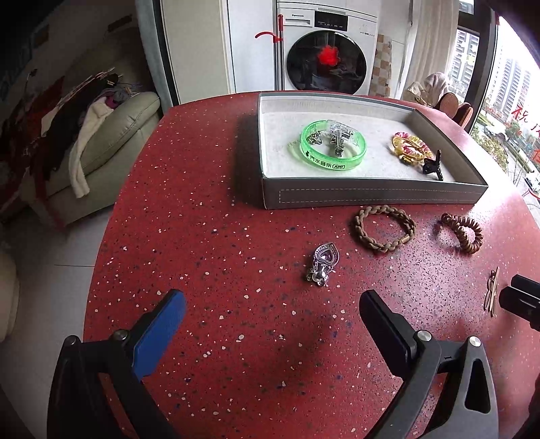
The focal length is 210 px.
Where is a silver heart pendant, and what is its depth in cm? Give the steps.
Position in the image: (321, 263)
Edges: (312, 257), (333, 269)
Size in the image = sqrt((333 - 312)^2 + (269 - 257)^2) = 24 px
True size ≈ 1.7 cm
Depth = focal length * true size / size in the image = 210 * 1.7 / 24 = 14.9 cm
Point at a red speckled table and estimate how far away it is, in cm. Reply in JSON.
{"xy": [203, 236], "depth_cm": 16.6}
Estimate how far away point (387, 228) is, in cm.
16.3
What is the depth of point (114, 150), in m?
0.602
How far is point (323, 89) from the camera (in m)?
1.040
